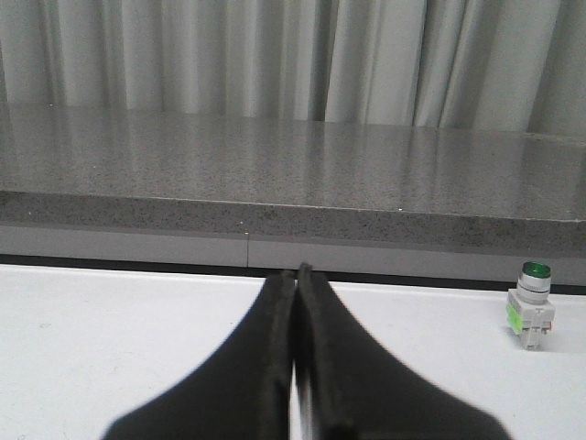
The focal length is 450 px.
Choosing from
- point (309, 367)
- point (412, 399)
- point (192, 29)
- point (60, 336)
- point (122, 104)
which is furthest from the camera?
point (122, 104)

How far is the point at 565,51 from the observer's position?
1.12m

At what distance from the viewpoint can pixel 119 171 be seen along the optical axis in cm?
61.0

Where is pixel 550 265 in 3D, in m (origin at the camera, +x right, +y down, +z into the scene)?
(0.304, 0.078, 0.535)

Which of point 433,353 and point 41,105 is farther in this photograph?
point 41,105

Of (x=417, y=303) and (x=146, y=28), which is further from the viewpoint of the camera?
(x=146, y=28)

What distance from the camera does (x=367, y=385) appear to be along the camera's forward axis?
6.7 cm

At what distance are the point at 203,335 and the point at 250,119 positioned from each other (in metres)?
0.70

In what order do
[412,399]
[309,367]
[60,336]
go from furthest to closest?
[60,336] → [309,367] → [412,399]

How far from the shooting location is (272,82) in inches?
44.11

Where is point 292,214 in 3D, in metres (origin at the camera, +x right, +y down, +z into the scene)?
(-0.001, 0.018, 0.518)

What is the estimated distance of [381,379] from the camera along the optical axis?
0.07 meters

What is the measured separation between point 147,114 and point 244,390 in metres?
1.08

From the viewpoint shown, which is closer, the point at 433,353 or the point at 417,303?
the point at 433,353

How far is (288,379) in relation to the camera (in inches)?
3.16

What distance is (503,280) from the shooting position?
55.0 cm

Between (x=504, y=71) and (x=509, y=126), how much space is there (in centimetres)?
13.4

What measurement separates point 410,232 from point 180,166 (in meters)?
0.34

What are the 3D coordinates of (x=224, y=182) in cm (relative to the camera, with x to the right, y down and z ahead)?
(-9.0, -2.2, 58.8)

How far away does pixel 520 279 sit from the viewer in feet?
1.44

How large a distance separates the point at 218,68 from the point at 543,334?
918mm

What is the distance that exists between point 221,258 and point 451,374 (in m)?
0.29

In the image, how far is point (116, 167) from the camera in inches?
24.75
